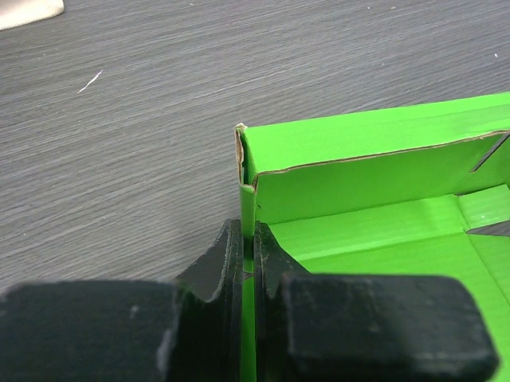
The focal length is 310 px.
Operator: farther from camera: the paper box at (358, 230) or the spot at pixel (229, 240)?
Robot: The paper box at (358, 230), I'd say.
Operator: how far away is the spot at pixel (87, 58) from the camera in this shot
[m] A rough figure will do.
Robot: About 0.23 m from the camera.
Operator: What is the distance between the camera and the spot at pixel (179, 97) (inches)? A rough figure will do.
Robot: It's roughly 9 in from the lens.
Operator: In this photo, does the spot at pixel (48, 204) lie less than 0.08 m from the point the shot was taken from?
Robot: no
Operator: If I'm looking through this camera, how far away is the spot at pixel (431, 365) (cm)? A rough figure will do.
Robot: Roughly 3 cm.
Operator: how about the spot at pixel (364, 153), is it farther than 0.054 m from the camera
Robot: yes
